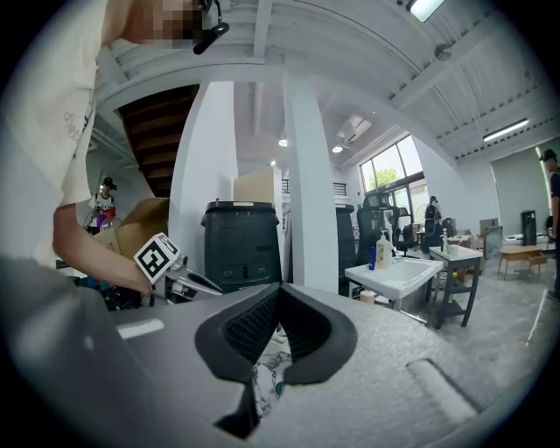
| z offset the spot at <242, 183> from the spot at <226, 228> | 1.5 m. |
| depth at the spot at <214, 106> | 1.2 m. |
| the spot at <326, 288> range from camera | 0.7 m. |
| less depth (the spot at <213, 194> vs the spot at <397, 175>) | The spot at <213, 194>. |
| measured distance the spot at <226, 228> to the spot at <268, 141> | 5.9 m. |
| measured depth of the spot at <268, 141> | 5.5 m. |
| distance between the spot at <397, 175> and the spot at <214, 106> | 6.1 m. |
